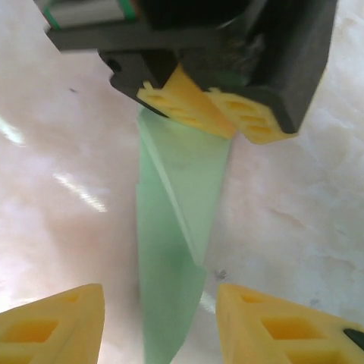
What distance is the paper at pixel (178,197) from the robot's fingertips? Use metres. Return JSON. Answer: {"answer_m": 0.061}
